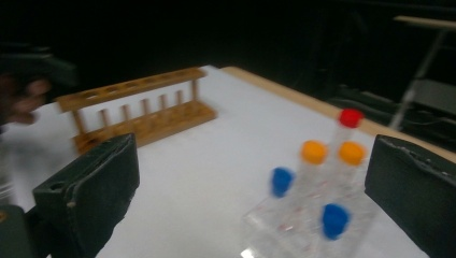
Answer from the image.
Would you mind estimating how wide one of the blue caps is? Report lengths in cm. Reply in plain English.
One of the blue caps is approximately 1.4 centimeters in width.
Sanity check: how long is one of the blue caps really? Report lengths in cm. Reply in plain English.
The overall length of one of the blue caps works out to 2.2 centimeters.
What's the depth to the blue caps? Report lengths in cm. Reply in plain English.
Seen from the camera, the blue caps lie at a depth of 16.9 centimeters.
